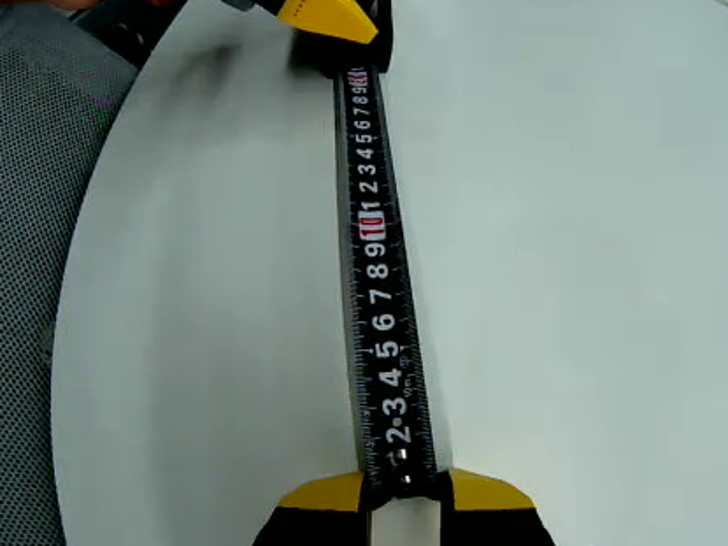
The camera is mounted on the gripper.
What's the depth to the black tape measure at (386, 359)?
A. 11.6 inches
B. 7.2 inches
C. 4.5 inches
C. 4.5 inches
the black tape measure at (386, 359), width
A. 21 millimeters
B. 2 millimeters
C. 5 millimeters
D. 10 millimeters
A. 21 millimeters
